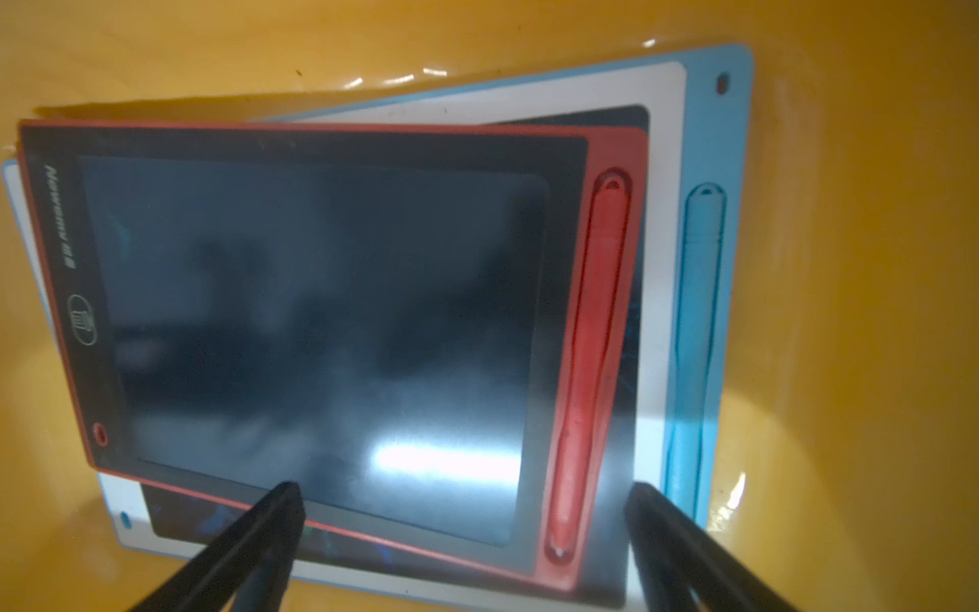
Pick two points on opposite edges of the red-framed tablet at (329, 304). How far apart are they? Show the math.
True size ≈ 13.5 cm
Opposite edges: (326, 528), (333, 125)
Apparent size = √((333 - 326)² + (528 - 125)²) = 403 px
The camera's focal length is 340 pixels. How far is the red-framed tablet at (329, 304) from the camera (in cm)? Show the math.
Depth = focal length × true size / apparent size = 340 × 13.5 / 403 = 11.4 cm
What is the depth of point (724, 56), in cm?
9.2
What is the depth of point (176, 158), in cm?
11.5
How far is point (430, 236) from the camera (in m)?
0.106
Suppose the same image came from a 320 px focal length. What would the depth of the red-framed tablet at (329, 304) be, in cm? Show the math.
Depth = focal length × true size / apparent size = 320 × 13.5 / 403 = 10.7 cm
